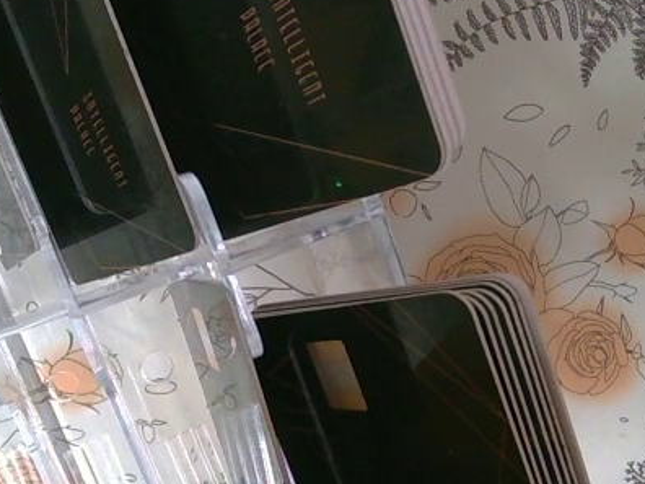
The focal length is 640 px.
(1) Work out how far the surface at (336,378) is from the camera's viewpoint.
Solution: About 3.5 inches.
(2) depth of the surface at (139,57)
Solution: About 3.7 inches.
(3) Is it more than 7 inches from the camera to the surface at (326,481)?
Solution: Nope.
